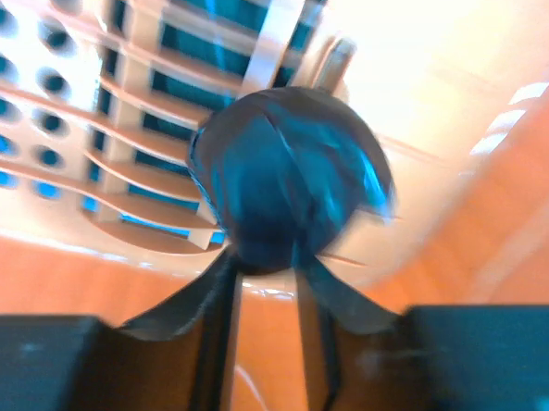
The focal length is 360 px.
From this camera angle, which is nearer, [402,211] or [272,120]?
[272,120]

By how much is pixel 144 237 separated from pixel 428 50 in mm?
146

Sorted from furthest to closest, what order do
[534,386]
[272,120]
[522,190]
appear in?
1. [522,190]
2. [272,120]
3. [534,386]

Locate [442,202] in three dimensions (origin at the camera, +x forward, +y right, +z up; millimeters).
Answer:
(168, 79, 1)

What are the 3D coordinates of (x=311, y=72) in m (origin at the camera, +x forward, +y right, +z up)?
(0.138, 0.014, 0.050)

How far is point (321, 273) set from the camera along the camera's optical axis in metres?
0.110

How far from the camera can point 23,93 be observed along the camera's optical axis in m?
0.136

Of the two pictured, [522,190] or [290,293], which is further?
[290,293]

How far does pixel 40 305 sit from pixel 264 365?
0.102m

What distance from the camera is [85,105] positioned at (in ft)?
0.459

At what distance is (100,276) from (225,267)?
9.3cm

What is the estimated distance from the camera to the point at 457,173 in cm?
16.3

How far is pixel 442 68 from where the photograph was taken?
5.47 inches

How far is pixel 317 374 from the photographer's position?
81mm

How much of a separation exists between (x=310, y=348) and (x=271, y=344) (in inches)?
3.55

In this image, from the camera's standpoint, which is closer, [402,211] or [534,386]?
[534,386]

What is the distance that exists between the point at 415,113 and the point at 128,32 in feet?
0.371

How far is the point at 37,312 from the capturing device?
0.499 ft

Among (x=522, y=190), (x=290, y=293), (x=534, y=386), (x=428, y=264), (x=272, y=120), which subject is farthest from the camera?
(x=290, y=293)

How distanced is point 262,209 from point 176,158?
51mm

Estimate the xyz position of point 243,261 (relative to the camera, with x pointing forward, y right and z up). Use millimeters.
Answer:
(123, -10, -19)

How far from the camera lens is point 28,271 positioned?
16.3 cm

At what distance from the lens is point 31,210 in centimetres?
16.5
